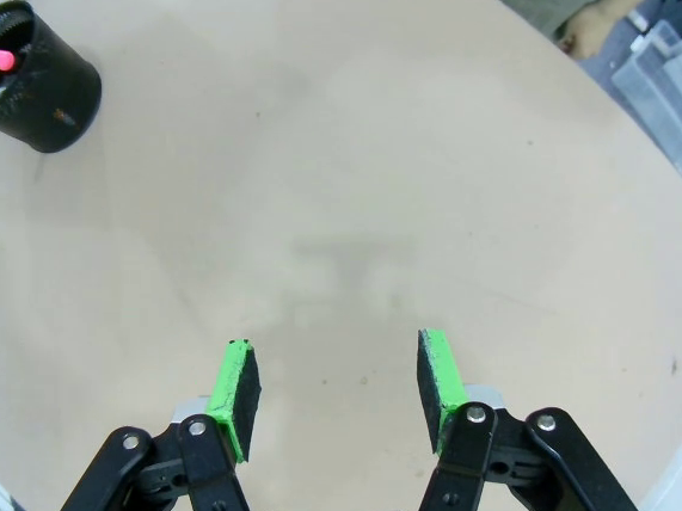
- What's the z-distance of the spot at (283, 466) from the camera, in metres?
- 0.275 metres.
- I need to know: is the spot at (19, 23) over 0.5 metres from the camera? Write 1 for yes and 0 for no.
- 0
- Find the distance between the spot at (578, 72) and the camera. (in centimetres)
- 29.7 centimetres.
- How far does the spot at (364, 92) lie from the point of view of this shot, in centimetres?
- 28.8 centimetres.
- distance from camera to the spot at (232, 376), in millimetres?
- 131 millimetres.
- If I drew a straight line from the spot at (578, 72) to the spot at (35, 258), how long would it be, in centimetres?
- 45.4 centimetres.
